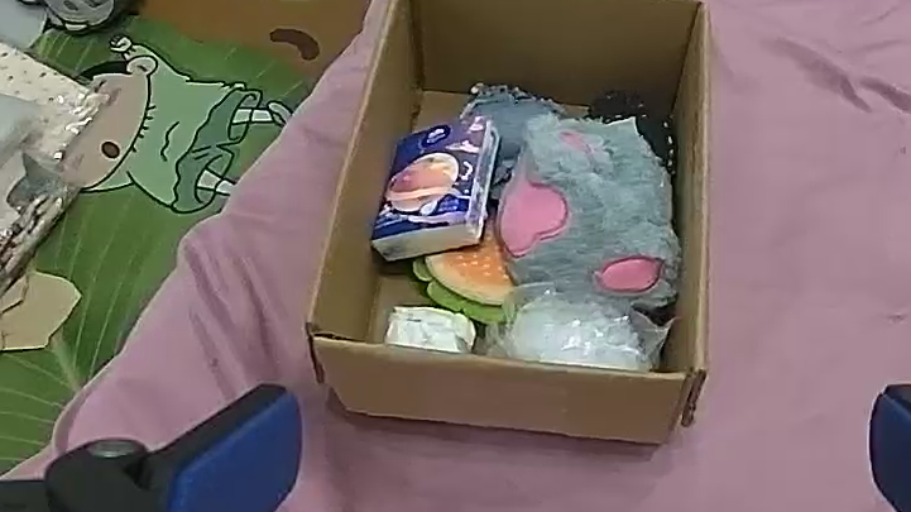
The straight-line distance between the grey plush toy at x=588, y=191 and the cardboard box at x=455, y=32 is 5 in.
Measured across, the grey plush toy at x=588, y=191 comes to 3 in.
Seen from the camera, of the cardboard box at x=455, y=32 and the grey plush toy at x=588, y=191 the further one is the cardboard box.
